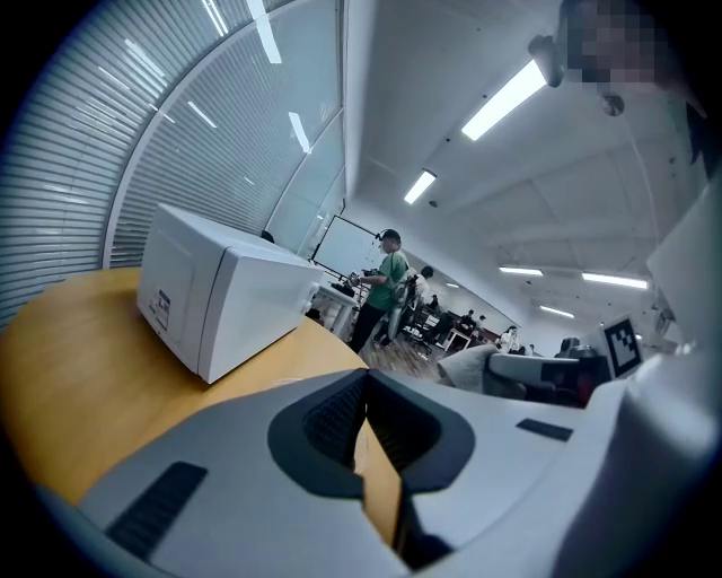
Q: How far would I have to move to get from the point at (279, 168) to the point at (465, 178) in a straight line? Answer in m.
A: 3.27 m
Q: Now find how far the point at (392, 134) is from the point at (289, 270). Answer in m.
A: 3.28 m
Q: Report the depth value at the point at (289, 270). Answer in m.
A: 0.35 m
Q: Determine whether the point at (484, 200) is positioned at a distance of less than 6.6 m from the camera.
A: Yep
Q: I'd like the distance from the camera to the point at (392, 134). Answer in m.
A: 2.28 m
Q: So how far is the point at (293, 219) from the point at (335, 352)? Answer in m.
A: 1.59 m
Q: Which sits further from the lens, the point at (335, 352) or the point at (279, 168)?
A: The point at (279, 168)
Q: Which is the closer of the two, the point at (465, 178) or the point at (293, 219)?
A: The point at (293, 219)
